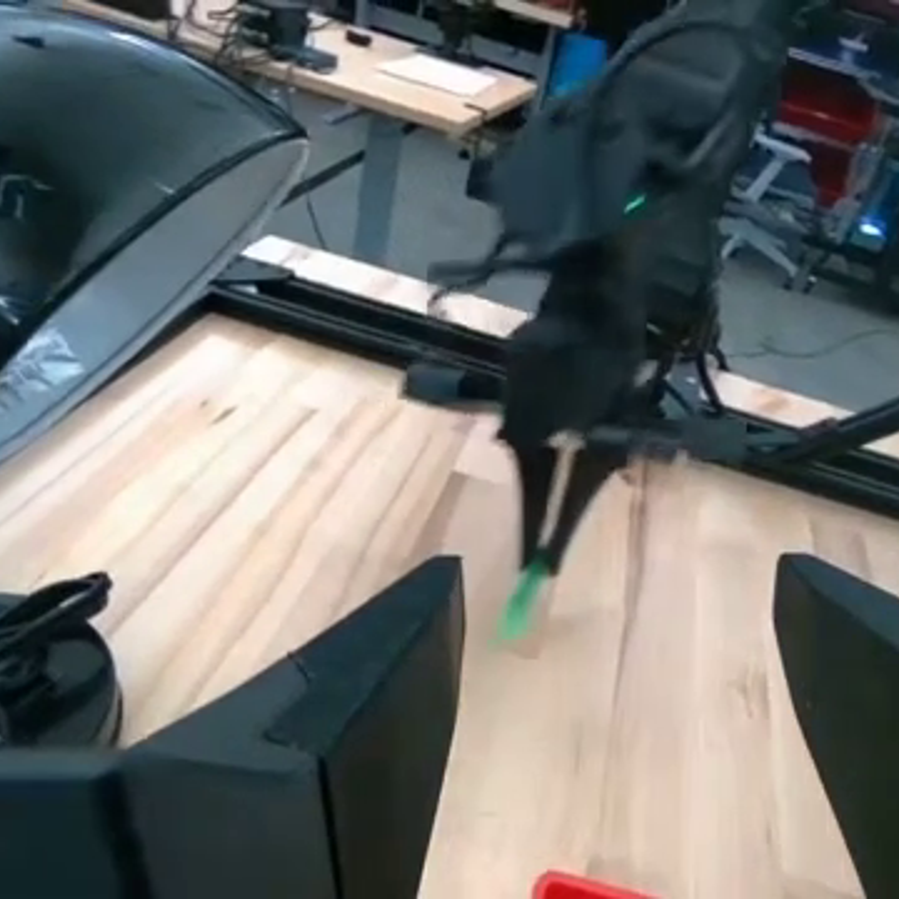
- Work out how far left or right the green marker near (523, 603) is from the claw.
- Left: 29 mm.
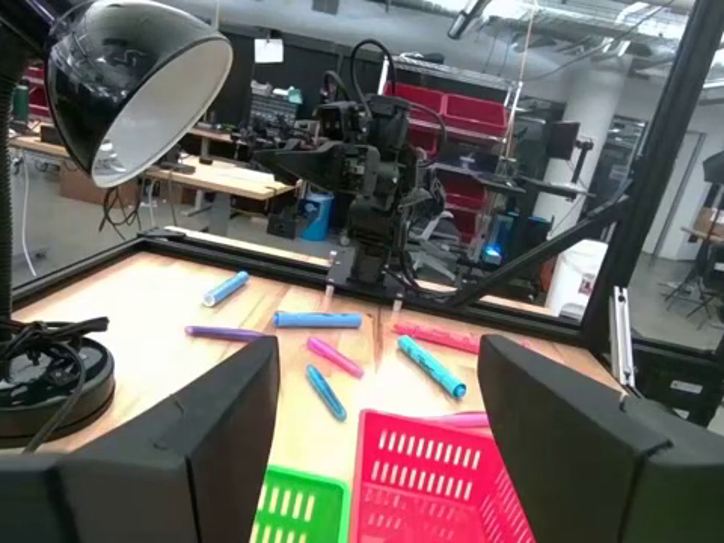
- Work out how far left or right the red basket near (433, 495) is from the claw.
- Right: 60 mm.
